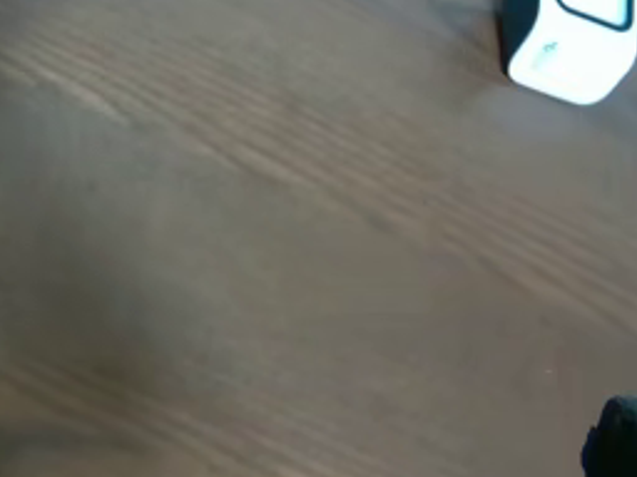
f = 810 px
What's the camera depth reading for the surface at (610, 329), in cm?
56.6 cm
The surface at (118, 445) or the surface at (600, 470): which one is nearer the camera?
the surface at (600, 470)
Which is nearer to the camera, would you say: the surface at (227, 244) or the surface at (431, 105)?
the surface at (227, 244)
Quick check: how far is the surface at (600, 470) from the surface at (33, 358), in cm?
33.1 cm
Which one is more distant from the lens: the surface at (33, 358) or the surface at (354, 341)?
the surface at (354, 341)
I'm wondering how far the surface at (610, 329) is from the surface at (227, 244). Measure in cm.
26.5 cm
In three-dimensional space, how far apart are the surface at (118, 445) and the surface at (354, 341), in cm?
15.0 cm
